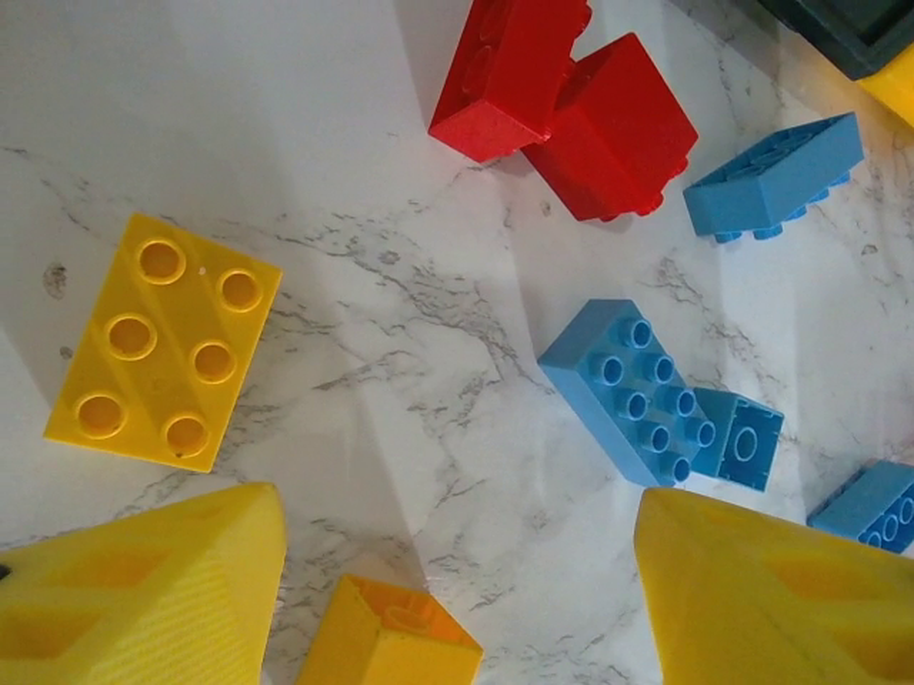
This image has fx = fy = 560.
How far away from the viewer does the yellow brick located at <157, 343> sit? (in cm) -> 11.3 cm.
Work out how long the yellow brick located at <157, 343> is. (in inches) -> 1.9 in.
